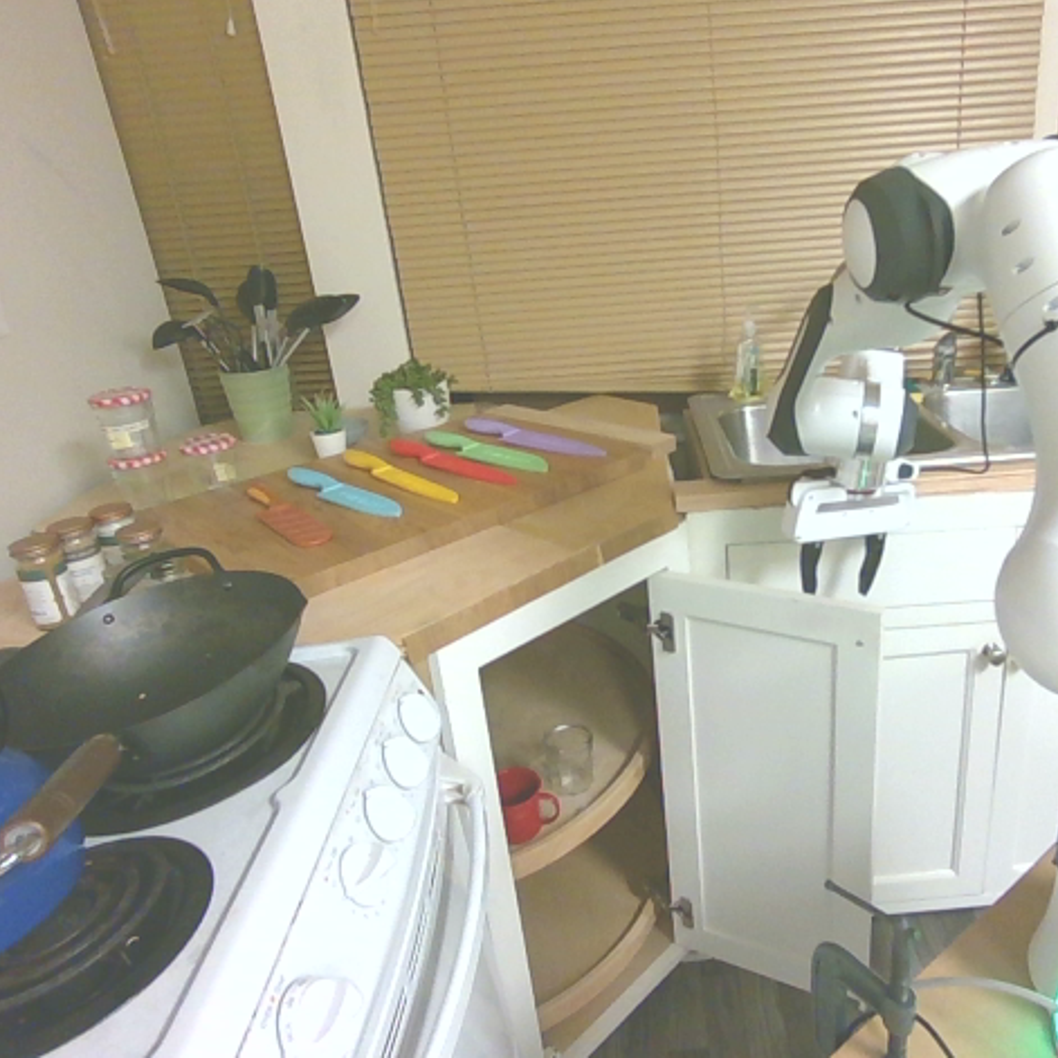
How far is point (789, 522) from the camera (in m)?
1.166
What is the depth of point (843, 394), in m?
1.043
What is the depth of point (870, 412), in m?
1.032
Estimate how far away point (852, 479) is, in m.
1.152
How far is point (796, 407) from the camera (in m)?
1.026
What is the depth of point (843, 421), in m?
1.037
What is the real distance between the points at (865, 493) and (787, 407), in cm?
21.3
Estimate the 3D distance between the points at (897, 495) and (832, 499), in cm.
10.9
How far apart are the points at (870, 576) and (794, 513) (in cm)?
17.9
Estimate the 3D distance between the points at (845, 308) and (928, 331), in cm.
8.4
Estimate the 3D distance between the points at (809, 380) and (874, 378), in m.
0.126
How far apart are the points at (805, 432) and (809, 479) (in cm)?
12.6
